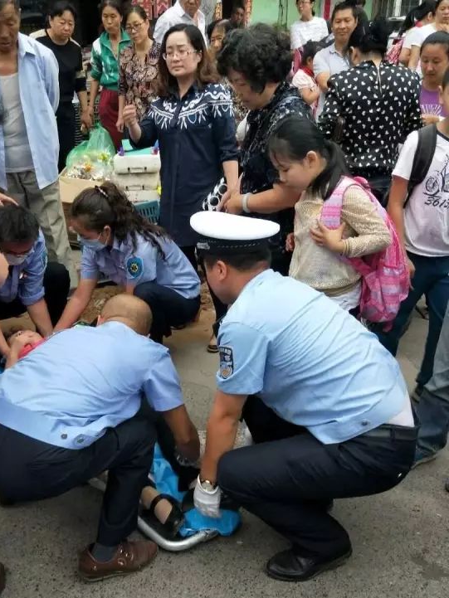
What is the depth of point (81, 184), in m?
4.770
